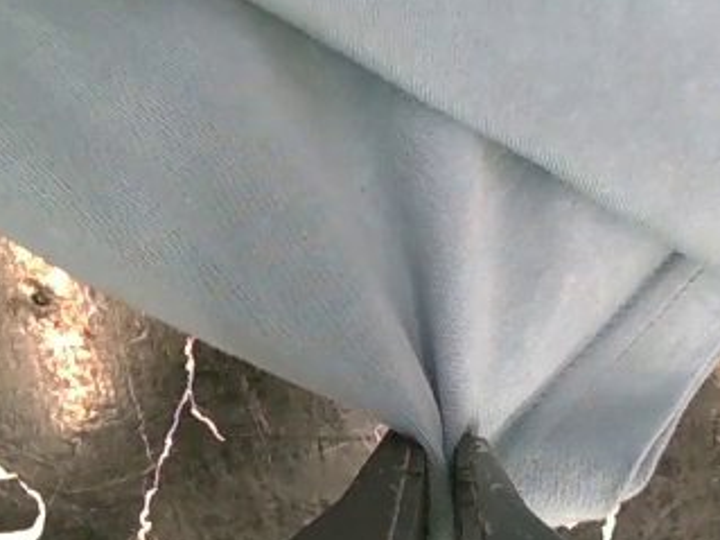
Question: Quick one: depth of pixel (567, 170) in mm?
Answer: 172

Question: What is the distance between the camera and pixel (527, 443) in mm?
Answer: 165

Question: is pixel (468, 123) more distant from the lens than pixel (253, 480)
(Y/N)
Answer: N

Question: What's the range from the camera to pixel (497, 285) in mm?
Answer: 164

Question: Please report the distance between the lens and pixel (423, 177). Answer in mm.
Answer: 162

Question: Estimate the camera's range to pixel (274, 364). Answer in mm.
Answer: 155

